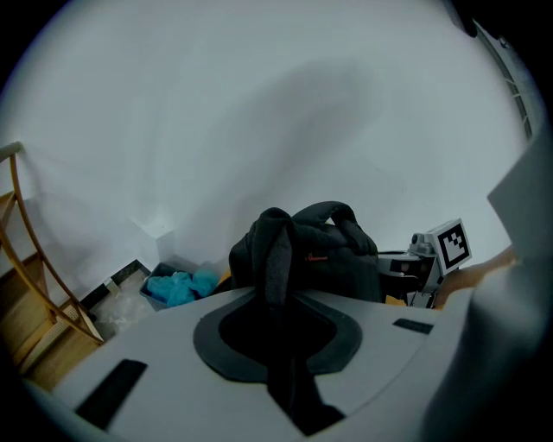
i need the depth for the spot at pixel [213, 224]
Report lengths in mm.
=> approx. 472 mm
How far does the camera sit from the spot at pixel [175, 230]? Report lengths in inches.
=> approx. 19.9 in
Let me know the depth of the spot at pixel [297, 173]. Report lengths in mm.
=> approx. 385 mm
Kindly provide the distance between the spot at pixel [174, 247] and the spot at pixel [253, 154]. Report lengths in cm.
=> approx. 56.5 cm
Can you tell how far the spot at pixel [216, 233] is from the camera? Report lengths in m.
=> approx. 0.479 m
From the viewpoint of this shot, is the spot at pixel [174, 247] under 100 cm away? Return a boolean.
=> true
